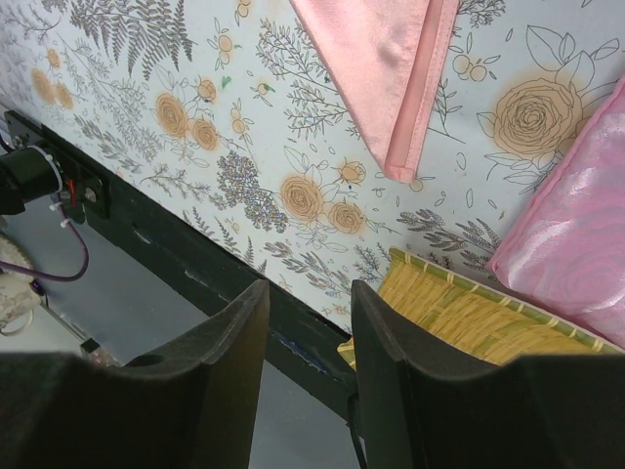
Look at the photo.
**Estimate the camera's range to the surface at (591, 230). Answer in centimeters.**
~19.3 centimeters

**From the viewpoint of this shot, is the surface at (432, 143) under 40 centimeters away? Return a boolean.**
true

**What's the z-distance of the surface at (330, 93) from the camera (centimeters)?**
~25.6 centimeters

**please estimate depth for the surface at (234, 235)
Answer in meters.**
~0.382 meters

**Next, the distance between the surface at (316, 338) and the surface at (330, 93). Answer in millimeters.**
~243 millimeters

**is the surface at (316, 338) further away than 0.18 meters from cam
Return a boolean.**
true

